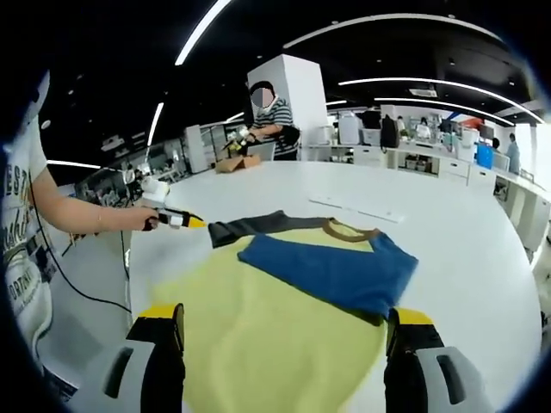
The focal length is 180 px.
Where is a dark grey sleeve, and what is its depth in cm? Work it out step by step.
Location: (225, 232)
Opposite edges: (211, 236), (306, 217)
Size in pixels = √((306 − 211)² + (236 − 217)²) = 97 px
True size ≈ 24.8 cm
Depth = focal length × true size ÷ size in pixels = 180 × 24.8 ÷ 97 = 46.0 cm
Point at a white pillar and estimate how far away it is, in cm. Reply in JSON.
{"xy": [295, 77], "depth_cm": 243.4}
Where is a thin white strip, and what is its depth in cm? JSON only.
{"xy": [377, 99], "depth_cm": 438.6}
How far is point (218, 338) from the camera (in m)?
0.196
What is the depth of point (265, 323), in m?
0.211
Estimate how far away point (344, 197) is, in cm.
56.0
